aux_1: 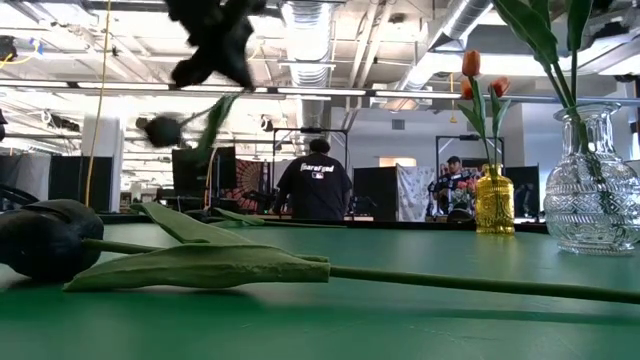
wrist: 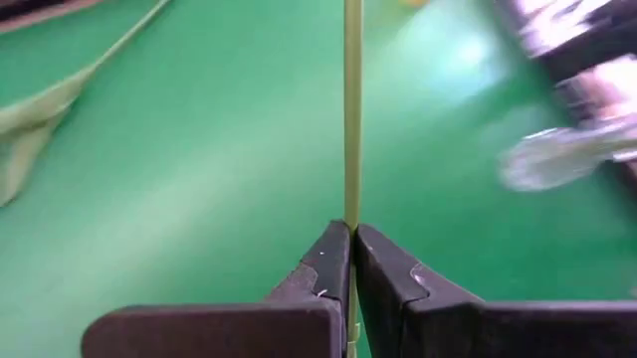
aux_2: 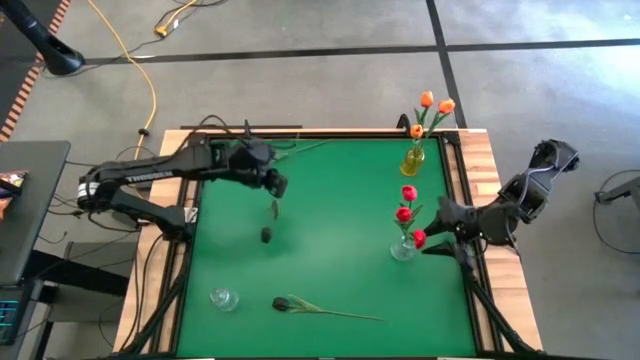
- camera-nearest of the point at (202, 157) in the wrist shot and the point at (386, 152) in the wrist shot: point at (202, 157) in the wrist shot
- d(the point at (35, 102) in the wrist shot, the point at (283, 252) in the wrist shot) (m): 0.233
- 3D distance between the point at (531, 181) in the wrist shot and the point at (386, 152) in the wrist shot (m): 0.212
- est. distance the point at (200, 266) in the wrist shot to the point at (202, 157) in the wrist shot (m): 0.095
